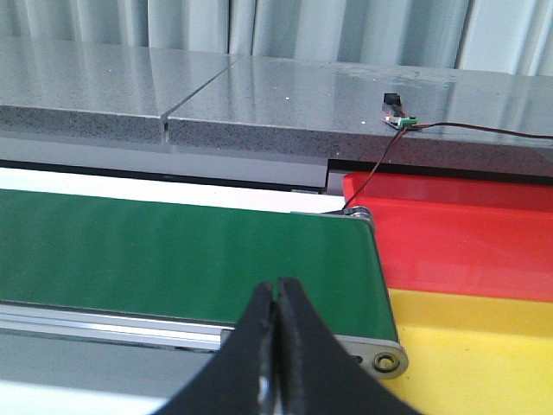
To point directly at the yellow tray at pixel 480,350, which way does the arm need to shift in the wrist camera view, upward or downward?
down
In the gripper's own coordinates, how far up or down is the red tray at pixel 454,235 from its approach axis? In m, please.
0.151 down
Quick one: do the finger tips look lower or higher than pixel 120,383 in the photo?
higher
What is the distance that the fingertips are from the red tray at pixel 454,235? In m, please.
0.450
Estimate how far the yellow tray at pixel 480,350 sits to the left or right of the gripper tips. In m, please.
0.163 to the right
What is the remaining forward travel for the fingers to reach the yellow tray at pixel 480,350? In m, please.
0.184
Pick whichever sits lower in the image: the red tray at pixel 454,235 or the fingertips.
the fingertips
